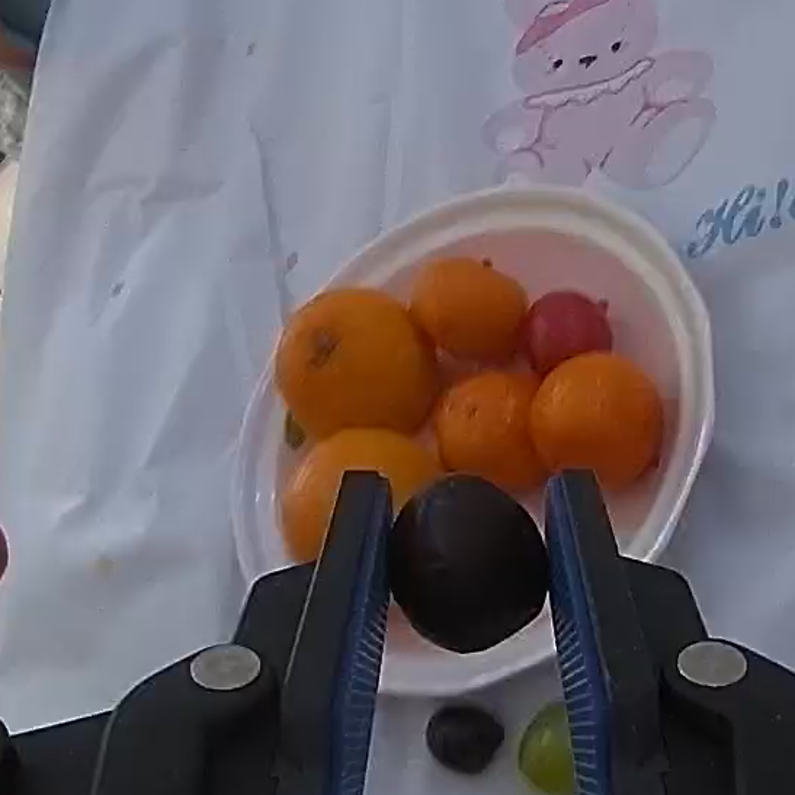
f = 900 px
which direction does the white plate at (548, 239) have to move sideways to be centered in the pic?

left

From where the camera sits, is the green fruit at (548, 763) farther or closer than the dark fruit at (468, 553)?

farther

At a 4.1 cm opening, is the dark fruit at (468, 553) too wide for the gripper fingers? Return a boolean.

False

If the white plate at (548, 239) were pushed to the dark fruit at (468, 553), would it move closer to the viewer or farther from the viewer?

closer

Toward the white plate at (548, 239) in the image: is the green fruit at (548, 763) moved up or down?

up

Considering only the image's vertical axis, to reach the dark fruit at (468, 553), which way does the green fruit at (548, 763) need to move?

up

